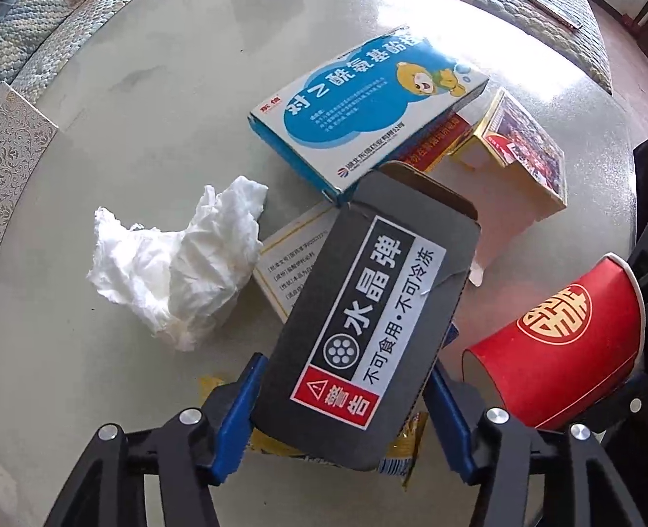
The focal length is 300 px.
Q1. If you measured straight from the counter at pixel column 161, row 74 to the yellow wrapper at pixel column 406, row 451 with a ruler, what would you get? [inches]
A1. roughly 12.0 in

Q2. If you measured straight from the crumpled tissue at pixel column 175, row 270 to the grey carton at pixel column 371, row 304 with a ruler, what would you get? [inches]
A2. roughly 3.0 in

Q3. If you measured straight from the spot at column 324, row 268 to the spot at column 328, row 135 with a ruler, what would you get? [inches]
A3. roughly 2.2 in

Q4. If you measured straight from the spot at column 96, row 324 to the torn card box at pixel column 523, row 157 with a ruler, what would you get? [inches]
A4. roughly 9.8 in

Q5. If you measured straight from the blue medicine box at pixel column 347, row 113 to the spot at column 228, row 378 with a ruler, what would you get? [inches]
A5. roughly 5.3 in

